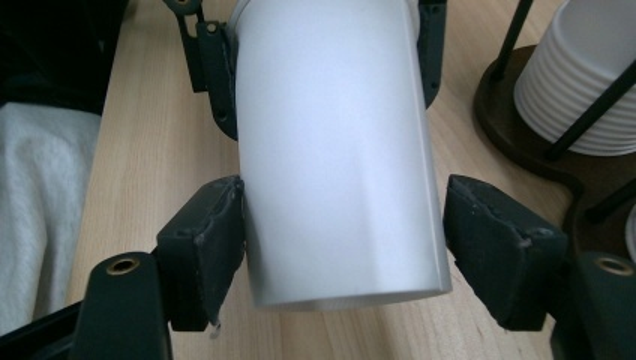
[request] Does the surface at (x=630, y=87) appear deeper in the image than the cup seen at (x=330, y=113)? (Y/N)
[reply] Y
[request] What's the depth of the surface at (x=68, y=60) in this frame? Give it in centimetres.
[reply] 27.2 cm
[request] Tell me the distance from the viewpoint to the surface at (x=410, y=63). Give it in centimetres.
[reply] 8.6 cm
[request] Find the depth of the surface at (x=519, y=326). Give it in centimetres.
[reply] 6.9 cm
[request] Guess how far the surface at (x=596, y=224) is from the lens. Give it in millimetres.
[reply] 158 mm
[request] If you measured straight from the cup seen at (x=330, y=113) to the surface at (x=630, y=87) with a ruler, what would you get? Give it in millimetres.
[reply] 138 mm
